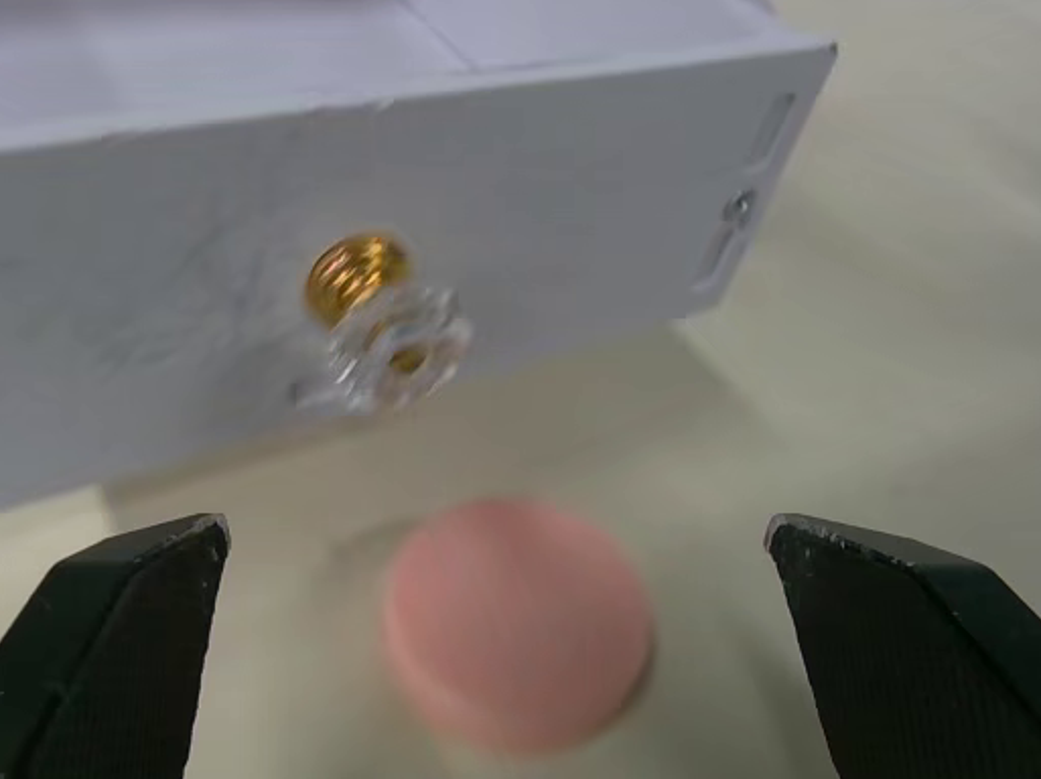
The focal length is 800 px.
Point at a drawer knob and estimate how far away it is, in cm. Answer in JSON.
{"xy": [396, 329], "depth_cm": 11.2}
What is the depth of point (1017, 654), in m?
0.064
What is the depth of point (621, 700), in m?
0.156
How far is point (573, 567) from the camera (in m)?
0.166
